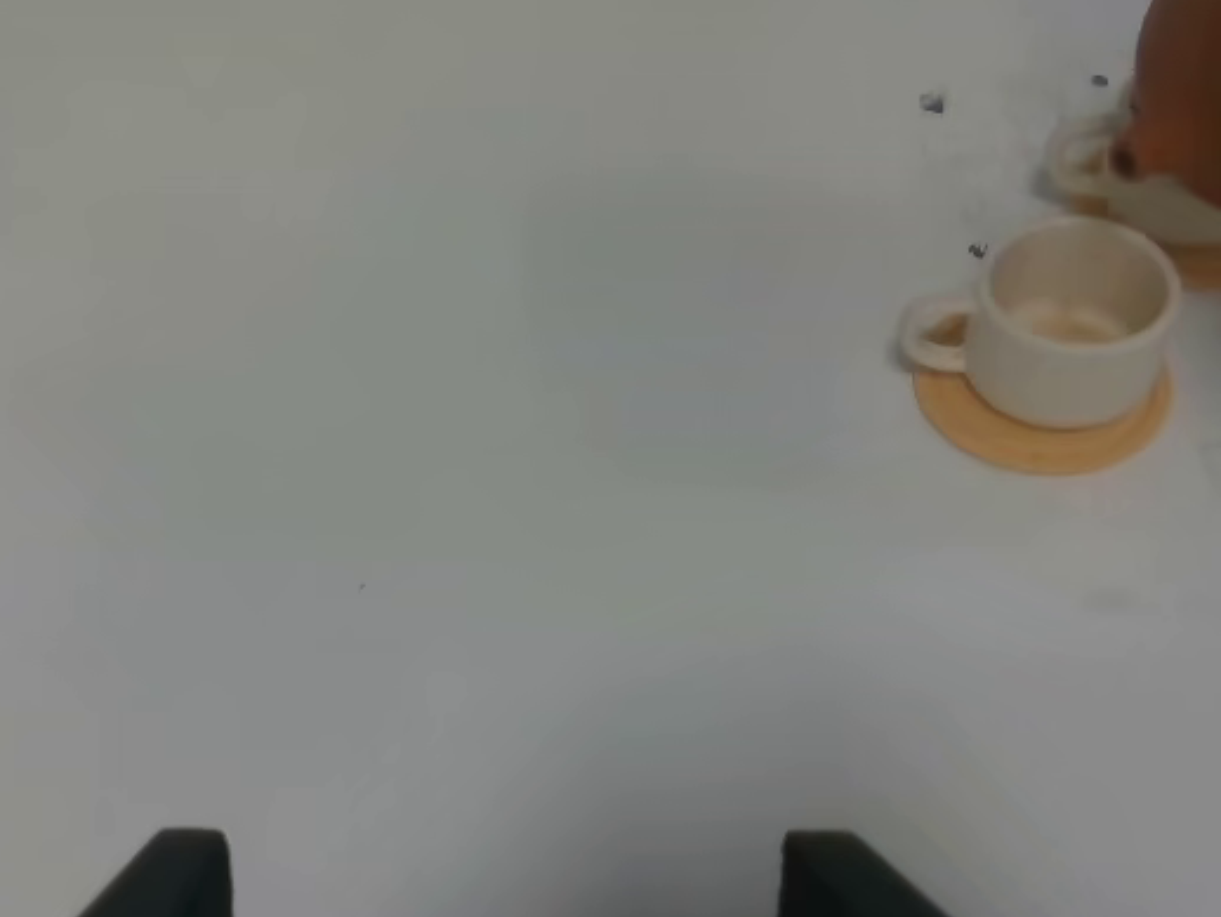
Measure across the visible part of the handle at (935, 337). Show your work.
Physical size ≈ 2.0 cm
Edge pixels: (935, 298), (935, 368)
Size in pixels = 368 - 298 = 70 px
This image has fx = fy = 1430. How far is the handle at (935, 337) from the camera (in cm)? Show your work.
Depth = focal length · physical size / size in pixels = 1430 · 2.0 / 70 = 40.9 cm
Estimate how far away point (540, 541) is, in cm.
40.5
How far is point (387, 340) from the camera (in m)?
0.458
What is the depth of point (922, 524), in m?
0.392
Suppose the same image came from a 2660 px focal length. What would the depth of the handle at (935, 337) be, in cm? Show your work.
Depth = focal length · physical size / size in pixels = 2660 · 2.0 / 70 = 76.0 cm
